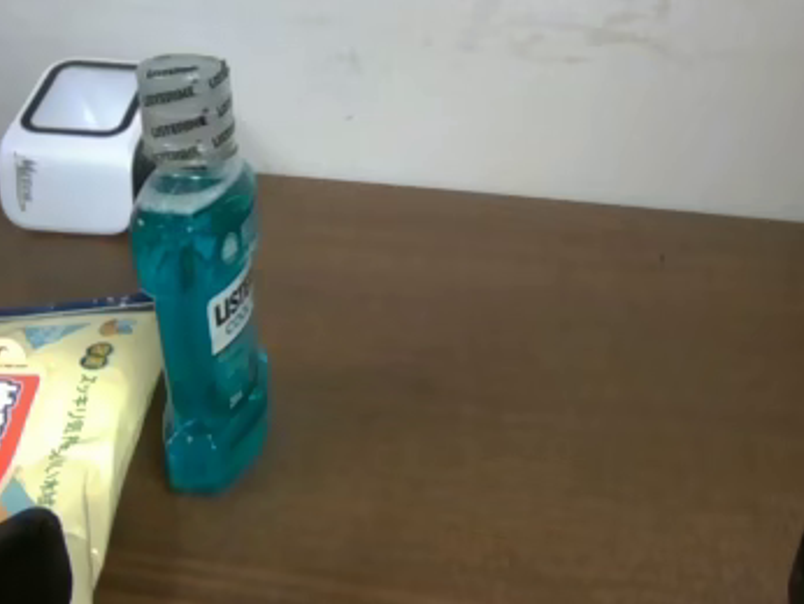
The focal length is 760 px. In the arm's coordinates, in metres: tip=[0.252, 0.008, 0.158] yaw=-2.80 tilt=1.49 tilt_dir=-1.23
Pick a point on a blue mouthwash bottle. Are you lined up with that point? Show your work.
Blue mouthwash bottle: at (205, 279)
Where the gripper would land if it went straight down: below the image
Gap right in the image ~ -0.079 m
Gap up in the image ~ 0.174 m
Image right, in the arm's axes = (cos(yaw), sin(yaw)) = (cos(-2.80), sin(-2.80)) = (-0.942, -0.335)
Image up, in the arm's axes = (-sin(yaw), cos(yaw)) = (0.335, -0.942)
Move = gap right * image right + gap up * image up = -0.079 * (-0.942, -0.335) + 0.174 * (0.335, -0.942) = (0.133, -0.137) m
Target = tip + move = (0.252, 0.008) + (0.133, -0.137) = (0.385, -0.129) m
Length of the move = sqrt(0.133**2 + (-0.137)**2) = 0.191 m
Lined up (within 0.02 m)? 0.191 >= 0.02, so no
